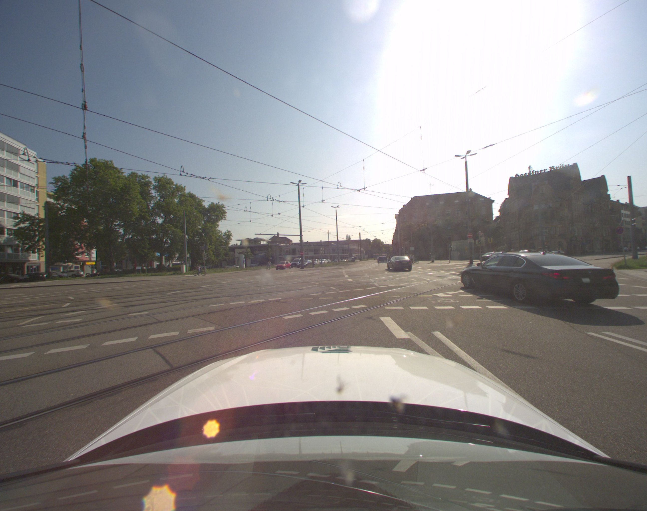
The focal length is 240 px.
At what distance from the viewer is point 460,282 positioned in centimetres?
1191

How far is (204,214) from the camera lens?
59.2 meters

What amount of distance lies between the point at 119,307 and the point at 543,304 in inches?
553

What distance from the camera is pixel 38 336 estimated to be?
544cm

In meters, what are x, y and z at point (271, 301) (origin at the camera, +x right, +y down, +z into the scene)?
(-2.07, 1.73, 8.92)

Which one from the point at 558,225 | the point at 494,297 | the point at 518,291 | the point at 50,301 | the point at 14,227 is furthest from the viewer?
the point at 558,225

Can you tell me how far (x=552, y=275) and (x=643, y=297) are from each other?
4.25 metres

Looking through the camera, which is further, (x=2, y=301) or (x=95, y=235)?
(x=95, y=235)

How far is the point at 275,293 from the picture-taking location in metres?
11.1

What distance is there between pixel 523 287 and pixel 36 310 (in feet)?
55.8

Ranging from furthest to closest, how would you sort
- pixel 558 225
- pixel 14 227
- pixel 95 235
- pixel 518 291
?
1. pixel 558 225
2. pixel 95 235
3. pixel 14 227
4. pixel 518 291

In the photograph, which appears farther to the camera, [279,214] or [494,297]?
[279,214]

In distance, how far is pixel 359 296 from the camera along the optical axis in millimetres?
9206

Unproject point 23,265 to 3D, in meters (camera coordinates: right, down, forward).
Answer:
(-53.77, 2.01, 42.76)

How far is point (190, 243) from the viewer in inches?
2086

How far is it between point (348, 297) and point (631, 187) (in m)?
29.0

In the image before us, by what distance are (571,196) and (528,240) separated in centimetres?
1786

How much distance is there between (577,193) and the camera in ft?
239

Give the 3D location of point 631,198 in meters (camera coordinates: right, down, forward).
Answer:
(26.20, -4.70, 20.90)

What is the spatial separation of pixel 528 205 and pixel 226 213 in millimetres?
84339

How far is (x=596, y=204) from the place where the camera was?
256ft

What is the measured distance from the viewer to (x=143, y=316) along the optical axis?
7.26 metres
